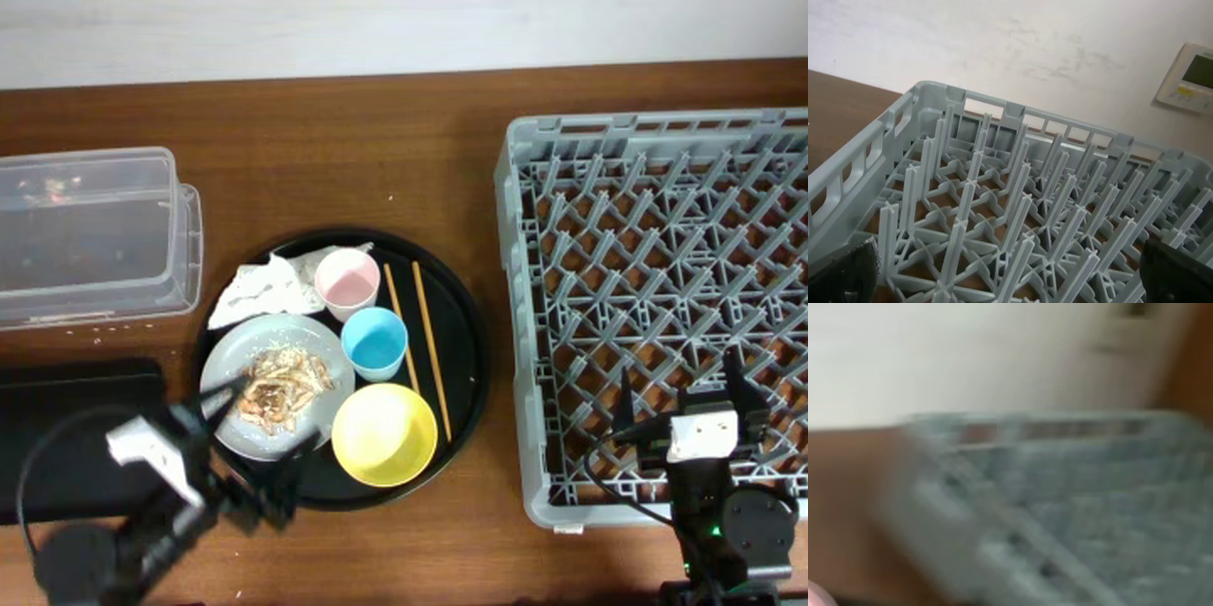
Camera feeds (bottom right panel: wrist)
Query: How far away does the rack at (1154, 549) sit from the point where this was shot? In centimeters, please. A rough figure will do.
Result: Approx. 69 cm
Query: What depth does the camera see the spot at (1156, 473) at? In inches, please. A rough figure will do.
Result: Approx. 34 in
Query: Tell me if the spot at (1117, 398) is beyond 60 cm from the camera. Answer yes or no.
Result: Yes
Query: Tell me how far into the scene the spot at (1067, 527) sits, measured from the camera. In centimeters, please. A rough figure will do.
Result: Approx. 70 cm
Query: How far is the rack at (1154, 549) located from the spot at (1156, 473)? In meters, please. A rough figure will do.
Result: Approx. 0.19 m
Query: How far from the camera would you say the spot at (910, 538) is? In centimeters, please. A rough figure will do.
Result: Approx. 57 cm
